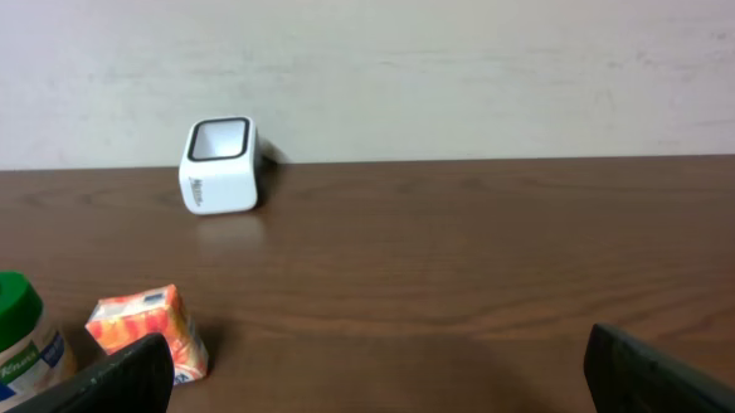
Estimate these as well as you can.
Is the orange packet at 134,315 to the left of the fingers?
yes
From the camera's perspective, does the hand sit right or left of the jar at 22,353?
right
